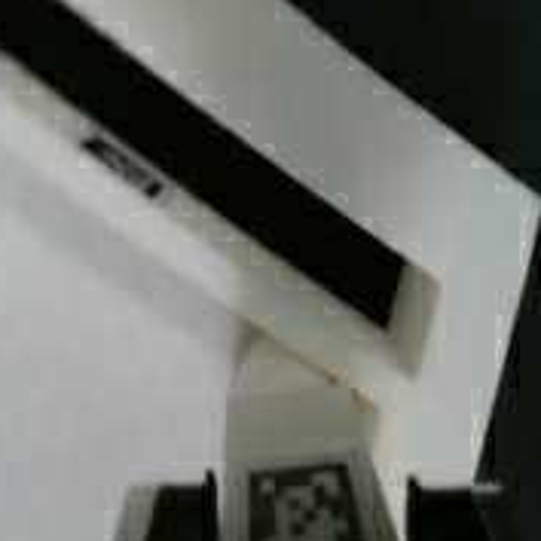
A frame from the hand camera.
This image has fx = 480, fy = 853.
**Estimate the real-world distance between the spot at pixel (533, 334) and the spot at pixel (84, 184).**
Estimated: 13.2 centimetres.

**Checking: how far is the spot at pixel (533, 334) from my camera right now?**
14.9 centimetres, roughly.

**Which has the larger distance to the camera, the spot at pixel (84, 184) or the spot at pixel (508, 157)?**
My answer is the spot at pixel (508, 157).

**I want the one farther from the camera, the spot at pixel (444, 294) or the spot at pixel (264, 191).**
The spot at pixel (264, 191) is deeper.

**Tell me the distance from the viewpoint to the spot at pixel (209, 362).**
14.7 centimetres.

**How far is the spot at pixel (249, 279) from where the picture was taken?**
Estimated at 12.0 centimetres.

